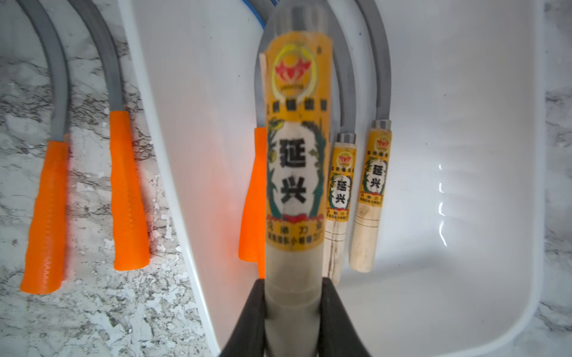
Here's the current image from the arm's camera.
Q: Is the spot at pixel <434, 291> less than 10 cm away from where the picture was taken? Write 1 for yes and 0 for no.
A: 0
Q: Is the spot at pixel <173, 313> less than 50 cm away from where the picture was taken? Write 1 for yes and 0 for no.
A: 1
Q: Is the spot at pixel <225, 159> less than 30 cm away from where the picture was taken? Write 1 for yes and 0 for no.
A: 1
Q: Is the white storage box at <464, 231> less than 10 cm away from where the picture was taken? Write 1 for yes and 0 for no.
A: 0
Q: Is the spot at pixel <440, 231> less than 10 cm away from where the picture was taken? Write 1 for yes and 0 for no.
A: 0
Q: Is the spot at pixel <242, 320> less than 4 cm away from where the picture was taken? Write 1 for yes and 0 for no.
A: 0
